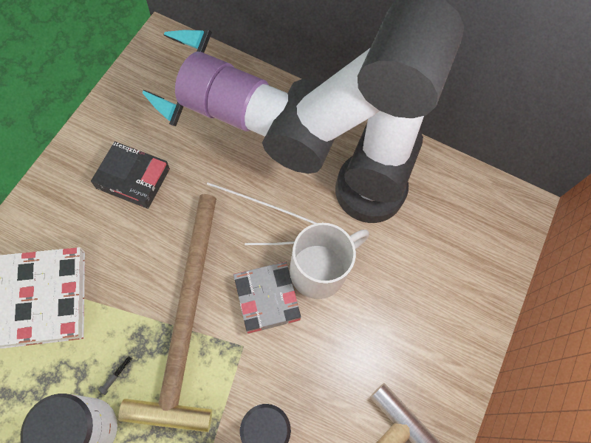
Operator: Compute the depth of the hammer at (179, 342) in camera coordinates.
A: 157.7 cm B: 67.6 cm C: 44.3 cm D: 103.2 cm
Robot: B
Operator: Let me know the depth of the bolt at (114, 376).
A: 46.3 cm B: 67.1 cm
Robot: B
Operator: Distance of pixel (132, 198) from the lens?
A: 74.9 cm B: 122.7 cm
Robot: A
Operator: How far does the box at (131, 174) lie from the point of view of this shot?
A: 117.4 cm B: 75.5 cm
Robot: B
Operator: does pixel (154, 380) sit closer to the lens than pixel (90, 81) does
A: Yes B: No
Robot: A
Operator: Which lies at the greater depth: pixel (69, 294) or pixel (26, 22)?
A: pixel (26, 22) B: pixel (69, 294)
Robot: A
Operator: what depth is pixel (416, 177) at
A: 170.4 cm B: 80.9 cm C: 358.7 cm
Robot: B
